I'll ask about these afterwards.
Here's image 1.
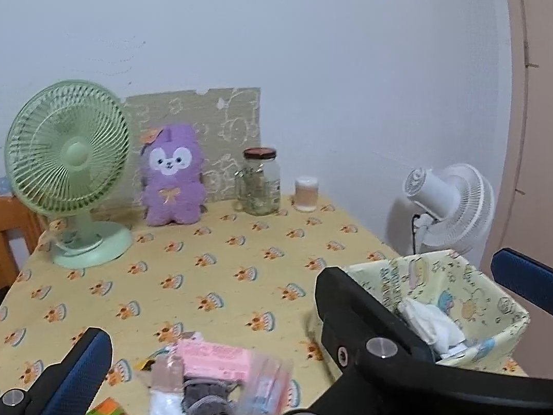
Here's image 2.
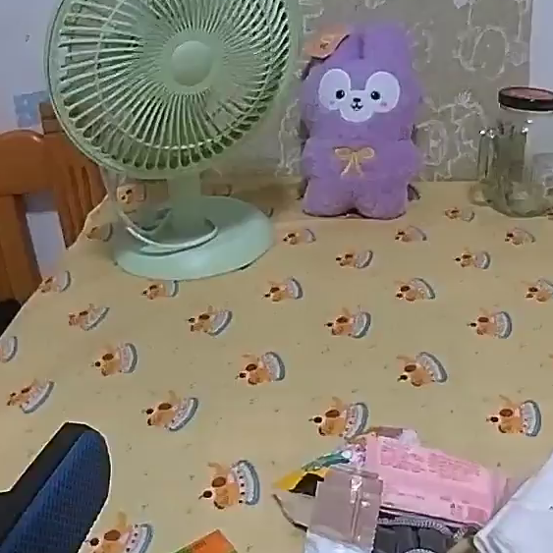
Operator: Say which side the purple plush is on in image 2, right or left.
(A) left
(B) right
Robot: (B)
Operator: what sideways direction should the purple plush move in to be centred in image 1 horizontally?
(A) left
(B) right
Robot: (B)
